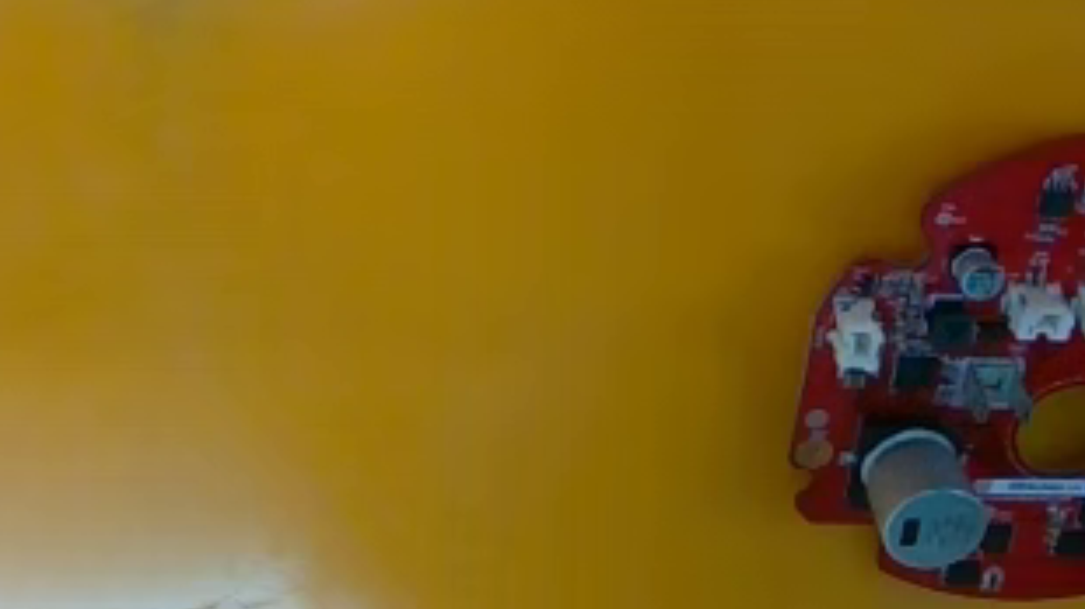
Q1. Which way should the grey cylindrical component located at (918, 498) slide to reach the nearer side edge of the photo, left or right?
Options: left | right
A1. right

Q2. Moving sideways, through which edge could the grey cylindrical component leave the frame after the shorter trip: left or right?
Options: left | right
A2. right

